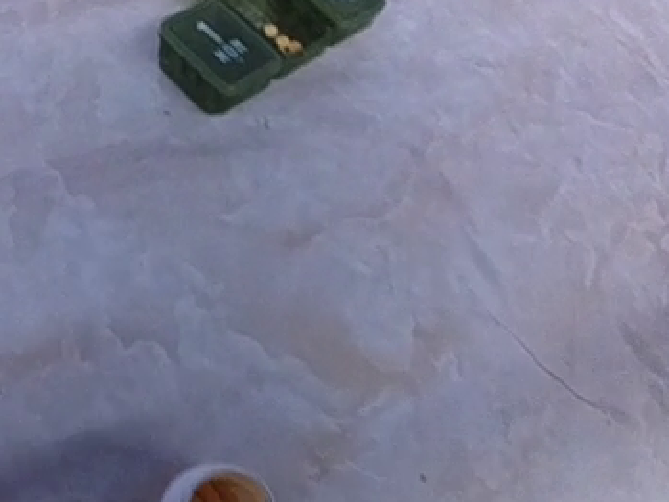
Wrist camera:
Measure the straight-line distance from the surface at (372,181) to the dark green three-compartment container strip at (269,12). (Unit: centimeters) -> Approximately 8.2cm.
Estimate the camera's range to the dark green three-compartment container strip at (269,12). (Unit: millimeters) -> Approximately 263mm.
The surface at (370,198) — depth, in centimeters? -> Approximately 24.8cm.
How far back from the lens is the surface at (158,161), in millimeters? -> Approximately 230mm.
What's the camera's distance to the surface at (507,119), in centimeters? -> Approximately 28.7cm.
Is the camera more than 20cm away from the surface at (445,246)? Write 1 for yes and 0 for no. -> 1
